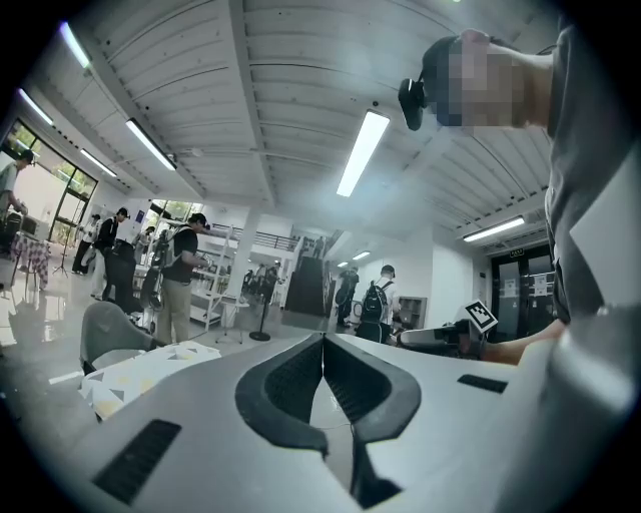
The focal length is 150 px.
extra depth of the point at column 250, row 210 over the point at column 383, row 154 ... 1.6m.
distance from camera to the point at column 283, row 136 ... 1.6m.
the point at column 309, row 176 depth estimate ... 2.4m.
distance camera to the point at column 388, row 156 ... 1.7m.
line length the point at column 336, row 152 to the point at column 202, row 328 ... 3.7m.
the point at column 202, row 328 camera depth ... 2.2m.
